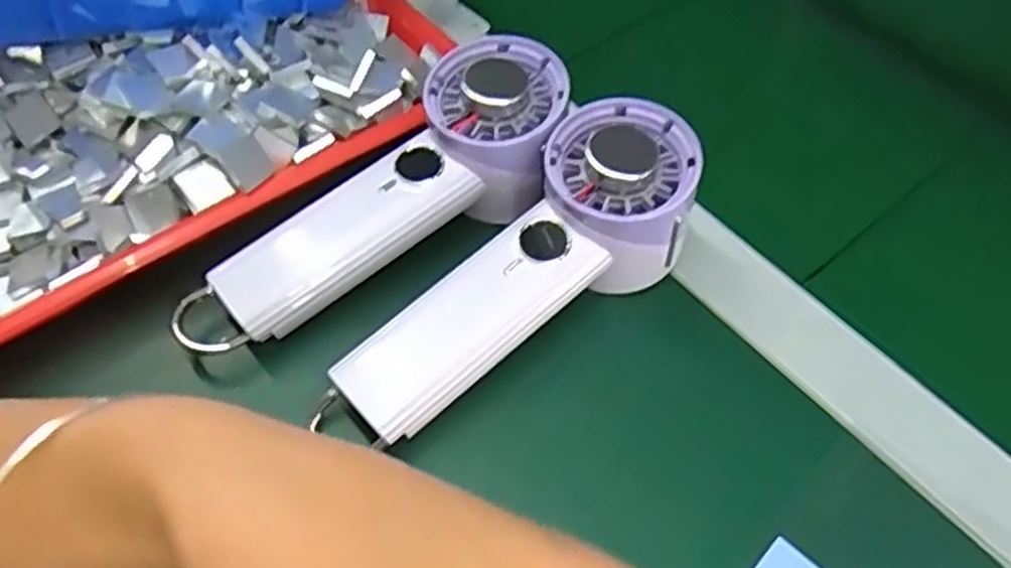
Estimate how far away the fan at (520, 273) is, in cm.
33.2
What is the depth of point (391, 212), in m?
0.326
